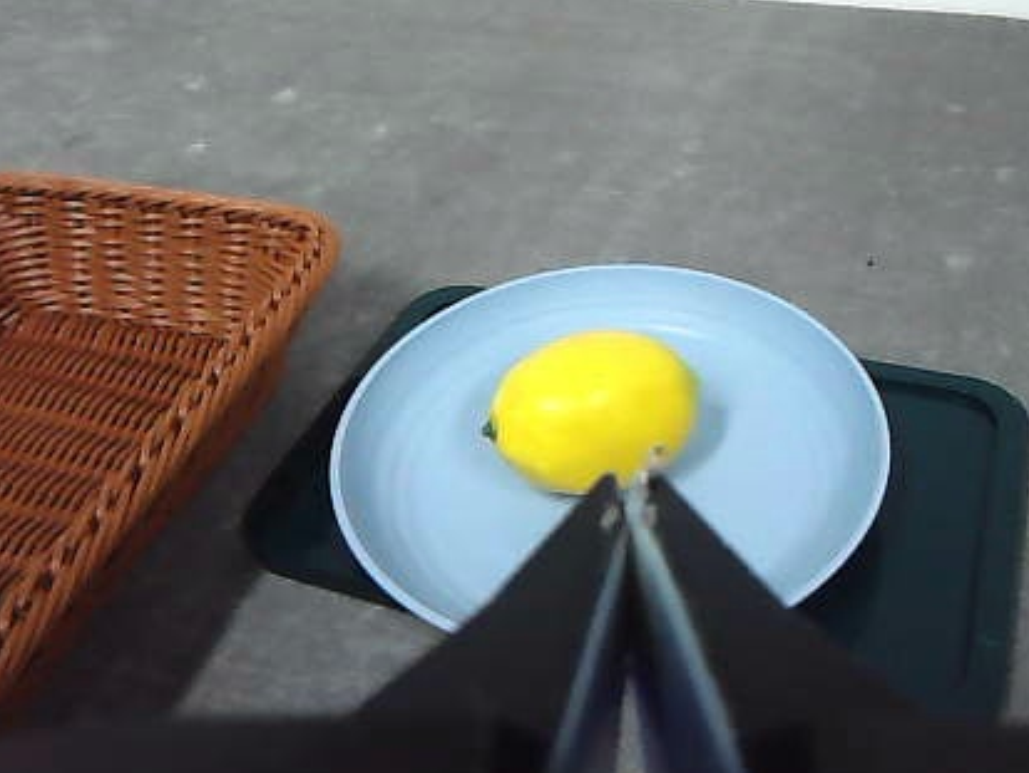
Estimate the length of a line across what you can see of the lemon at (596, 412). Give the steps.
Physical size ≈ 7.3 cm
Endpoints: (490, 412), (697, 412)
Apparent size = 697 − 490 = 207 px
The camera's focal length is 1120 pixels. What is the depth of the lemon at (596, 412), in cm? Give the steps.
Distance = focal length × physical size / apparent size = 1120 × 7.3 / 207 = 39.5 cm
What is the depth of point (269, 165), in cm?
62.2
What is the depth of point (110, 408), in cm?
45.1
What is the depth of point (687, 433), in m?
0.401
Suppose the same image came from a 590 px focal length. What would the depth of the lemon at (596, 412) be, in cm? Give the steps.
Distance = focal length × physical size / apparent size = 590 × 7.3 / 207 = 20.8 cm
